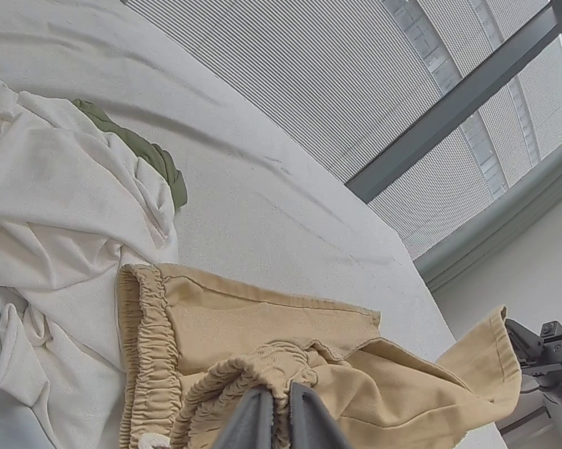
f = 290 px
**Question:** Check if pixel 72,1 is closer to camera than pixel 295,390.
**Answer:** no

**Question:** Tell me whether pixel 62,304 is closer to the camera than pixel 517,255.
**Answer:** yes

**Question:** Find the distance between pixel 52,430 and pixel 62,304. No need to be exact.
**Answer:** 3 inches

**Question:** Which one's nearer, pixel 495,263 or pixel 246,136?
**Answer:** pixel 246,136

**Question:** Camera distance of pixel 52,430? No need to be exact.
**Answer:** 4 inches

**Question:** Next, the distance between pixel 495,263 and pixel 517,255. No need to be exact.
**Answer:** 6 inches

